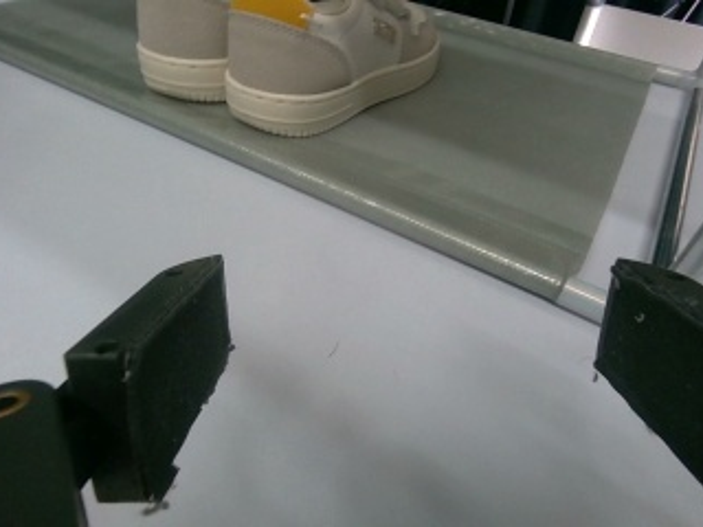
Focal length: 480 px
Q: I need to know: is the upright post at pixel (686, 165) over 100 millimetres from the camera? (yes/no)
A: yes
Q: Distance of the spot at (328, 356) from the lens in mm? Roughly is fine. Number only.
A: 147
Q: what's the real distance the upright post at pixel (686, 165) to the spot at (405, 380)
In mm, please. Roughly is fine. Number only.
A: 197
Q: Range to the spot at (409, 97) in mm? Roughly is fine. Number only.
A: 283
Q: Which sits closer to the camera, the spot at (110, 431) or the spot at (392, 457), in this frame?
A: spot at (110, 431)
